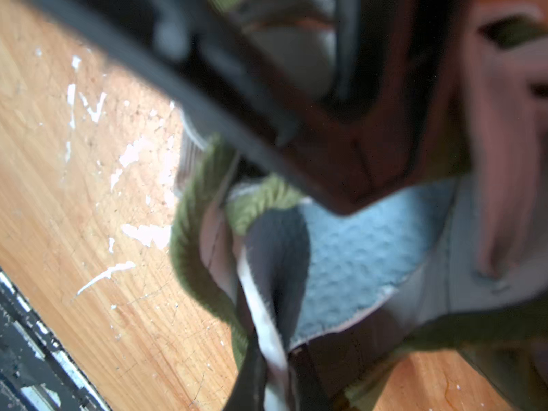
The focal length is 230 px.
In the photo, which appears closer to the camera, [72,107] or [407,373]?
[72,107]

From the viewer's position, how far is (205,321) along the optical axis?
0.17 meters

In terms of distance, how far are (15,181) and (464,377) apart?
0.33 metres

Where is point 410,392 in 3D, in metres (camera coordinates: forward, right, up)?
(0.172, 0.101, -0.129)

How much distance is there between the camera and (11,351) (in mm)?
188

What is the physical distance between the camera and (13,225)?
0.15m

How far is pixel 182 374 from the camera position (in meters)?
0.18

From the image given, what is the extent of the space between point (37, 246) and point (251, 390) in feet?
0.59

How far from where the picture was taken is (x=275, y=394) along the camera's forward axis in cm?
7.5

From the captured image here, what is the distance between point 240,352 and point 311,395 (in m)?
0.04

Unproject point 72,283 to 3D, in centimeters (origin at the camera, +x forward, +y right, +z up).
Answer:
(16.3, -14.0, -5.0)

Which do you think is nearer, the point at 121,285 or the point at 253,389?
the point at 253,389

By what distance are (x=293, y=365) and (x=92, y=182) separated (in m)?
0.15

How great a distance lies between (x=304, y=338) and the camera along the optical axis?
7.9cm

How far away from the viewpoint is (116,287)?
162mm

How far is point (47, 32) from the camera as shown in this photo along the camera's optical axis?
121mm

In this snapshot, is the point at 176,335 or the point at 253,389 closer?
the point at 253,389

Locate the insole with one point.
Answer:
(364, 249)
